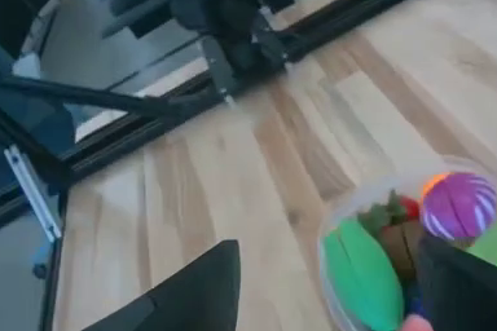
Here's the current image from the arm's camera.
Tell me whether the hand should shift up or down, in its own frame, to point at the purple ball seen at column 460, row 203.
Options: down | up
down
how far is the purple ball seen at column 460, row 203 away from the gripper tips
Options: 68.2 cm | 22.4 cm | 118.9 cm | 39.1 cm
22.4 cm
